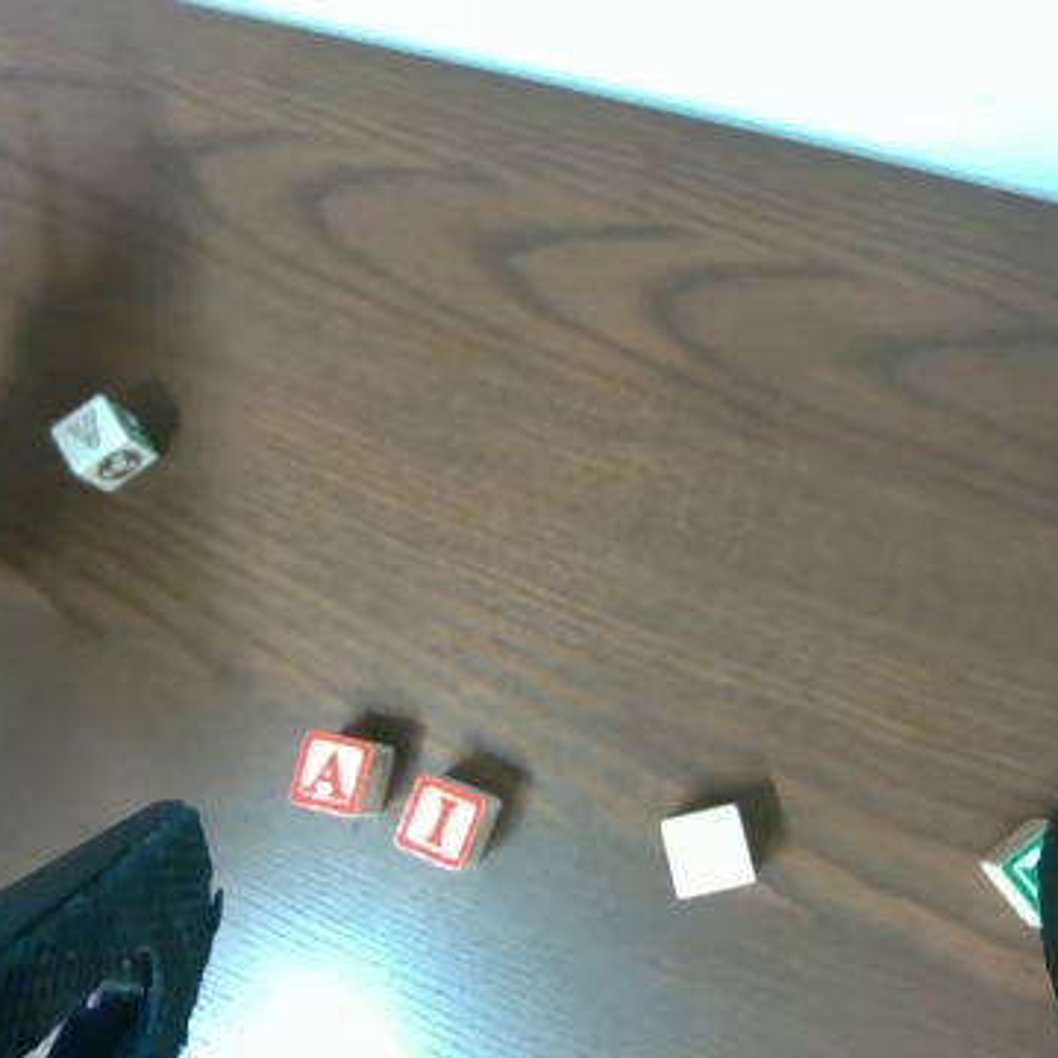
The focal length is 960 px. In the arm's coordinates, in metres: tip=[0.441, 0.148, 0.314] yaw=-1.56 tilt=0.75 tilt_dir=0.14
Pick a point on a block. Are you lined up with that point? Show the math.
Block: at (709, 847)
Where the gripper would land if lowered straight down: (705, 847)
Error right in the picture ≈ 0.002 m
Error up in the picture ≈ 0.000 m
Picture right, in the arm's axes = (cos(yaw), sin(yaw)) = (cos(-1.56), sin(-1.56)) = (0.011, -1.000)
Picture up, in the arm's axes = (-sin(yaw), cos(yaw)) = (1.000, 0.011)
Move = error right × picture right + error up × picture up = 0.002 × (0.011, -1.000) + 0.000 × (1.000, 0.011) = (0.000, -0.002) m
Goal = tip + move = (0.441, 0.148) + (0.000, -0.002) = (0.441, 0.146) m
Length of the move = √(0.000² + (-0.002)²) = 0.002 m
Lined up (within 0.02 m)? 0.002 < 0.02, so yes
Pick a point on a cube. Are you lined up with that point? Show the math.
Cube: at (448, 821)
Where the gripper would land if lowered straight down: (705, 847)
Error right in the picture ≈ -0.103 m
Error up in the picture ≈ 0.009 m
Picture right, in the arm's axes = (cos(yaw), sin(yaw)) = (cos(-1.56), sin(-1.56)) = (0.011, -1.000)
Picture up, in the arm's axes = (-sin(yaw), cos(yaw)) = (1.000, 0.011)
Move = error right × picture right + error up × picture up = -0.103 × (0.011, -1.000) + 0.009 × (1.000, 0.011) = (0.008, 0.103) m
Goal = tip + move = (0.441, 0.148) + (0.008, 0.103) = (0.449, 0.251) m
Length of the move = √(0.008² + 0.103²) = 0.103 m
Lined up (within 0.02 m)? 0.103 ≥ 0.02, so no
